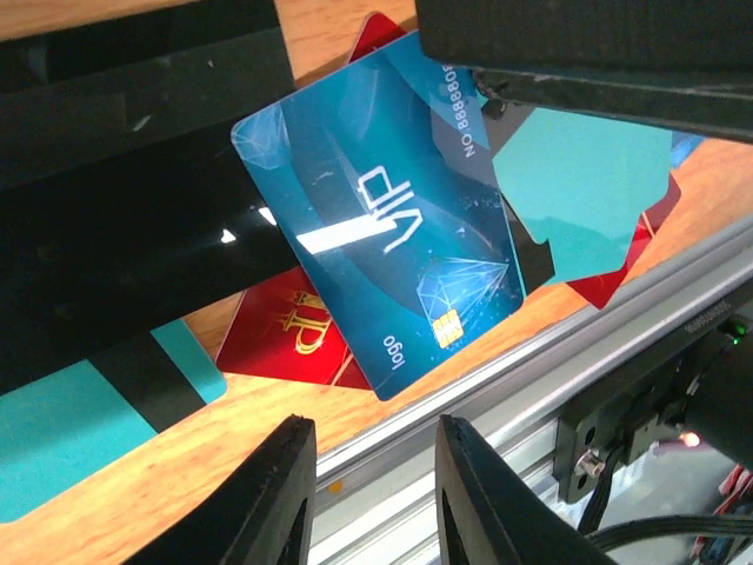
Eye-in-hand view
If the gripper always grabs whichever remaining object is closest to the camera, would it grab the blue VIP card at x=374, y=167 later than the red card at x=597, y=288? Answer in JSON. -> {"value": "no"}
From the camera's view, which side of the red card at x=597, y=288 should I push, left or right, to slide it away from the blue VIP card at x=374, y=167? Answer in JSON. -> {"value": "left"}
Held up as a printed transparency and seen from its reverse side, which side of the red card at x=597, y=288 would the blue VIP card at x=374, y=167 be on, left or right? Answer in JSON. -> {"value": "right"}
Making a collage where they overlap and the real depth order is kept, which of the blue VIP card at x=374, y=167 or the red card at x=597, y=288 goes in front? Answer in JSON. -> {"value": "the blue VIP card"}
